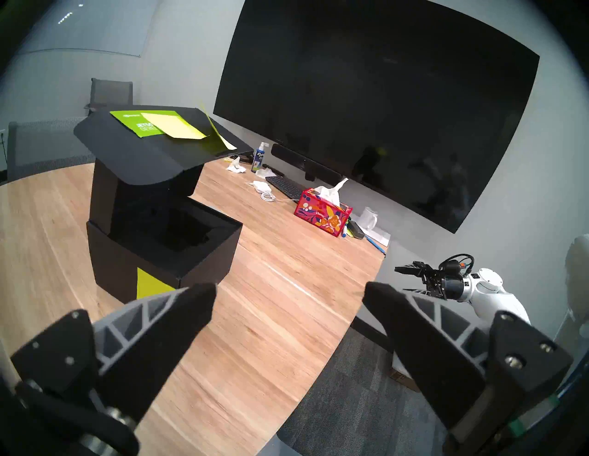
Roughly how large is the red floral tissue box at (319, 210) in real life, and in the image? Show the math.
Real size ≈ 22.6 cm
Endpoints: (299, 200), (345, 223)
Size in the image = √((345 - 299)² + (223 - 200)²) = 51 px
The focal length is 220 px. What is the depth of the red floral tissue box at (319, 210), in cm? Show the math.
Depth = focal length · real size / size in the image = 220 · 22.6 / 51 = 97.5 cm
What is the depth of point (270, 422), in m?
0.321
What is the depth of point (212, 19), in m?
1.431
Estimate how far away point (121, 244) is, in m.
0.329
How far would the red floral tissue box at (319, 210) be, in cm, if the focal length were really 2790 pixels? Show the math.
Depth = focal length · real size / size in the image = 2790 · 22.6 / 51 = 1236.4 cm
